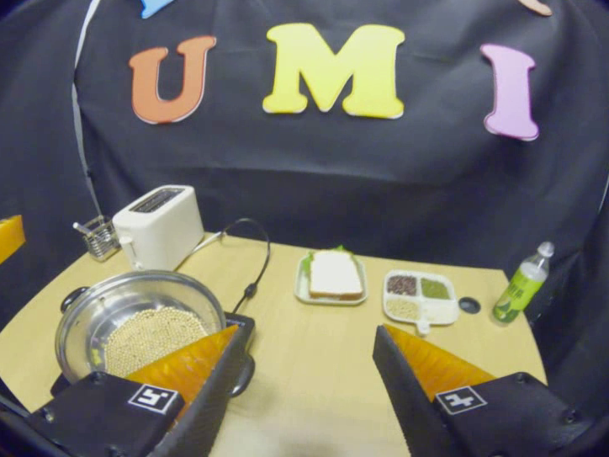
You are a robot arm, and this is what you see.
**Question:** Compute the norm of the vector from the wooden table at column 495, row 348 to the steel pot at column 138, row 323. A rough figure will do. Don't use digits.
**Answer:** Sixty-three centimetres.

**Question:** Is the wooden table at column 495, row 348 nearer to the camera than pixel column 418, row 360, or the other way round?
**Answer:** Pixel column 418, row 360.

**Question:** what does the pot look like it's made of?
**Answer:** Shiny metal, probably stainless steel.

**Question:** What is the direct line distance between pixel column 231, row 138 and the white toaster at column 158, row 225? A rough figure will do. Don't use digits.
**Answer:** Thirty-four centimetres.

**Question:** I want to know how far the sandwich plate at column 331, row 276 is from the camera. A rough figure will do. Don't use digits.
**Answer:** Fifty-five centimetres.

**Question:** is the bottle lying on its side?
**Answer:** No, it's upright.

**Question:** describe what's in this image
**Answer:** Two gripper fingers with orange pads and black-and-white markers reach over a light wood table holding a pot of small beige pieces, a white toaster, a sandwich on a plate, a divided tray and a green-labelled bottle, with colourful letters on a dark cloth behind.

